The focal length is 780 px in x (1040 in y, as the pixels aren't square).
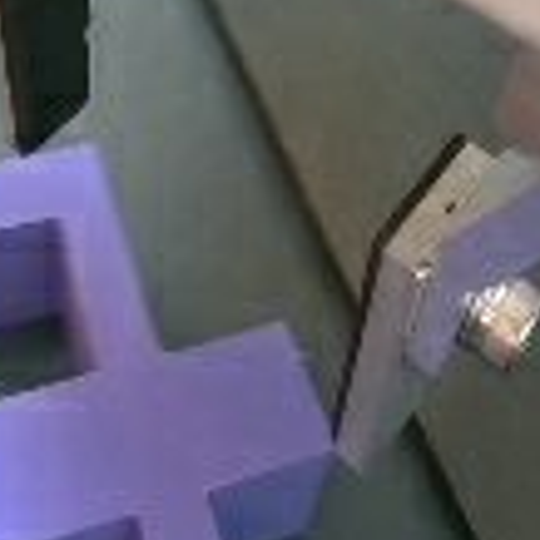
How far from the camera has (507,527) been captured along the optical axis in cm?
19.8

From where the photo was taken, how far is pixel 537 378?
0.670ft

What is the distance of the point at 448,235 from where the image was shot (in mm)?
111

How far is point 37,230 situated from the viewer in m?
0.207

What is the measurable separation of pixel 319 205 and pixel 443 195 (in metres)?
0.140

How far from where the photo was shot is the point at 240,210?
0.264 metres

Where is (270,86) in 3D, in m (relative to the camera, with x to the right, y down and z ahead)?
(-0.001, -0.047, 0.282)

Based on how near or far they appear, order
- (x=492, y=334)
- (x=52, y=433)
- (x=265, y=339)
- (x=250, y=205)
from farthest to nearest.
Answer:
1. (x=250, y=205)
2. (x=265, y=339)
3. (x=52, y=433)
4. (x=492, y=334)

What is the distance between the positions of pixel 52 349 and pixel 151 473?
6.5 centimetres

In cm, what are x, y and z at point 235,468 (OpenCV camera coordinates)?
(-0.8, 3.4, 17.4)

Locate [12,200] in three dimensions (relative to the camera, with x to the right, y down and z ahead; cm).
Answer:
(-7.0, -1.5, 20.7)

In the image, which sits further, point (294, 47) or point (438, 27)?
point (294, 47)

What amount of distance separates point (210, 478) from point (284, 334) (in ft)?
0.127

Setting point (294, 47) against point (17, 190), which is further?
point (294, 47)

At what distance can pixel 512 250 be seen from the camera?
11.0 centimetres

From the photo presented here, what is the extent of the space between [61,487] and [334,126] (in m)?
0.136

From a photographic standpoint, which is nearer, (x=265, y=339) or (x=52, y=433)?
(x=52, y=433)

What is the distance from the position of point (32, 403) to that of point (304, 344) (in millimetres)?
92

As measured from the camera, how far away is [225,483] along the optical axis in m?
0.172

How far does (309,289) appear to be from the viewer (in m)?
0.249

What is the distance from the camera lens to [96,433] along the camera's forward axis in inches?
6.78

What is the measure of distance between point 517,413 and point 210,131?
131 mm

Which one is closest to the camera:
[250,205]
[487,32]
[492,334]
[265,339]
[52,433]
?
[492,334]
